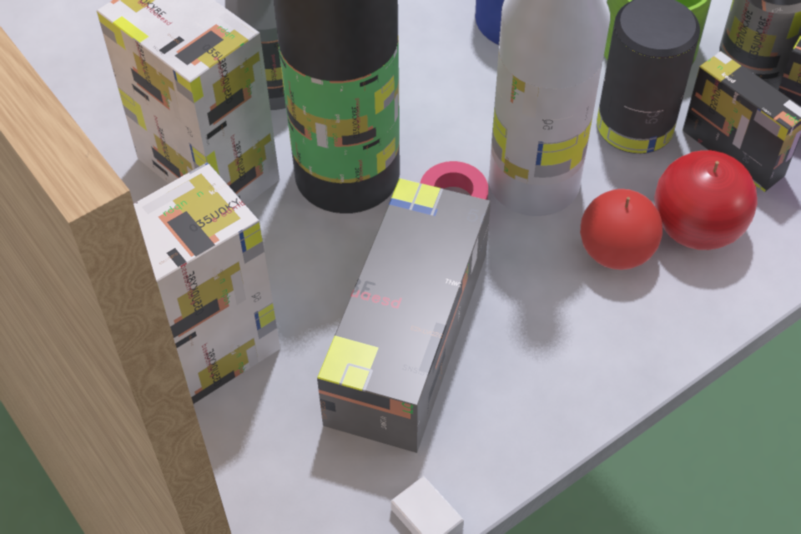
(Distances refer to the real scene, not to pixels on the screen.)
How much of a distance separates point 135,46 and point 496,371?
354mm

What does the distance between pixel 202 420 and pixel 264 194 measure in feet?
0.691

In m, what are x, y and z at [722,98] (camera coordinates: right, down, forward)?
(0.257, -0.135, 0.998)

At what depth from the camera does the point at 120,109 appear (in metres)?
1.080

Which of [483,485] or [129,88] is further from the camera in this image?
[129,88]

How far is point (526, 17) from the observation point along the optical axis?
2.806ft

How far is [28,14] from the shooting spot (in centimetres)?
114.8

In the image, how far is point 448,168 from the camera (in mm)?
1016

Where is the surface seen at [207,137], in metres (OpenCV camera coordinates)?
(-0.143, -0.096, 0.923)

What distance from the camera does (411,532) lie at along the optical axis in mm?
855

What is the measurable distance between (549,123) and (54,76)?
45.9cm

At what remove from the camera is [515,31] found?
34.10 inches

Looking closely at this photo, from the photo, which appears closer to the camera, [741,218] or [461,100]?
[741,218]

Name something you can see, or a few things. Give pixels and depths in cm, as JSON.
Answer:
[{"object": "block", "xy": [425, 510], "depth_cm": 84.9}, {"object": "box", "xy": [209, 278], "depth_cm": 81.7}]

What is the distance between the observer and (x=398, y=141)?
39.07 inches

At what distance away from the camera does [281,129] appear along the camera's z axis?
1.066 meters

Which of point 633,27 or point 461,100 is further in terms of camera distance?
point 461,100
